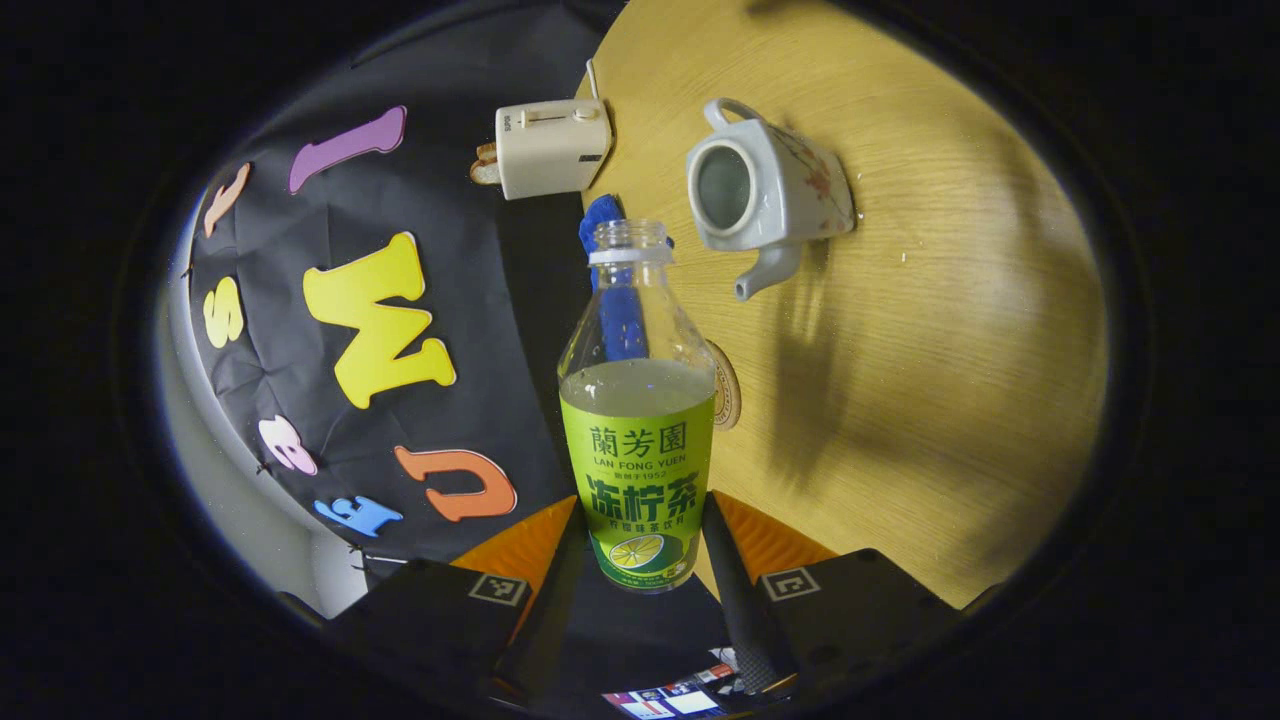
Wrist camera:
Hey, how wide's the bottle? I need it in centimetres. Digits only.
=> 4.8
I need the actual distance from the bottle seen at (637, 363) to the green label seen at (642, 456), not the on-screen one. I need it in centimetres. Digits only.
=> 3.2
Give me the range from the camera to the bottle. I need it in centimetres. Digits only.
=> 9.4
